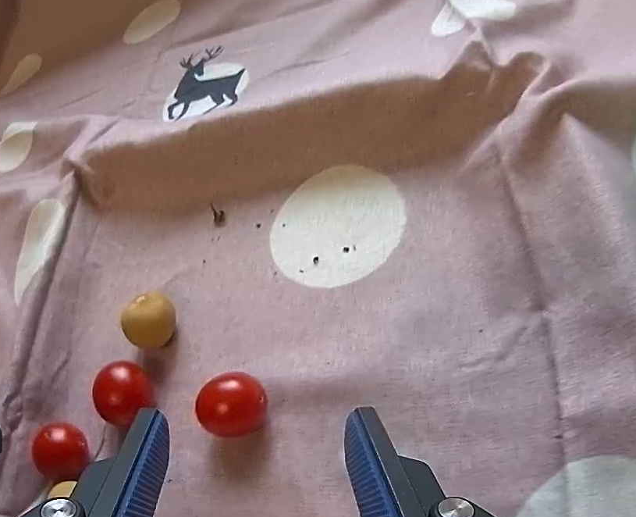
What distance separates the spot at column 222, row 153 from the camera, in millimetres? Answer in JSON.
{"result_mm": 263}
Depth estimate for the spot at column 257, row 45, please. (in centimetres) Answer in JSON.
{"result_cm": 35.1}
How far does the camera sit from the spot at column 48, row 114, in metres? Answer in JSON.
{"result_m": 0.398}
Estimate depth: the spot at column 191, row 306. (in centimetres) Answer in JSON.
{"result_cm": 23.5}
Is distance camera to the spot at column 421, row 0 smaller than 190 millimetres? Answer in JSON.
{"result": false}
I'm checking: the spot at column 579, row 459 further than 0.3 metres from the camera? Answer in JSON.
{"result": false}
